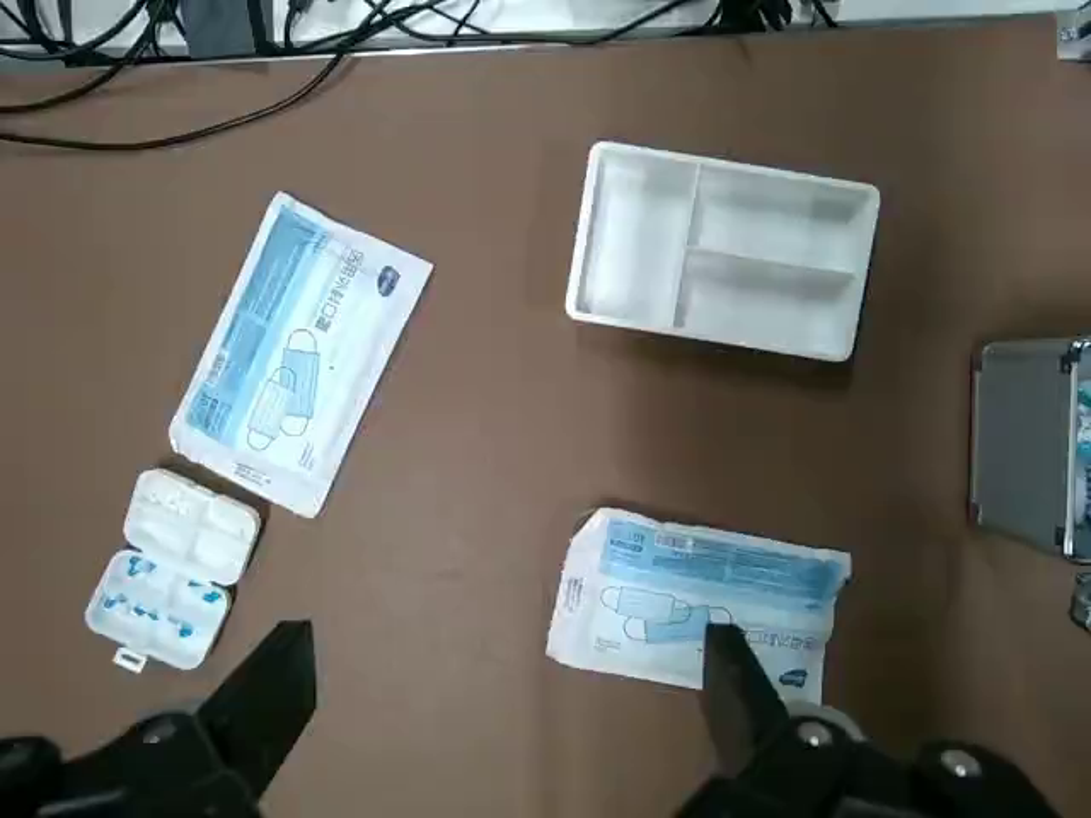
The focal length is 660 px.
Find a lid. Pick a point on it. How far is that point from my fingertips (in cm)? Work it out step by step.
Where the fingertips would meet: at (513, 632), depth ≈ 15.6 cm
Lid: at (195, 529), depth ≈ 57.3 cm
Ahead = object depth - fingertip depth = 57.3 - 15.6 = 41.7 cm
Right of the fingertips ≈ -29.9 cm
Down from the fingertips ≈ 4.6 cm
Distance = √(ahead² + right² + down²) = √(41.7² + (-29.9)² + 4.6²) = 51.5 cm
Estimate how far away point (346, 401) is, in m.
0.568
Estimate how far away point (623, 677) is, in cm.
58.4
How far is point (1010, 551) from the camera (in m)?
0.572
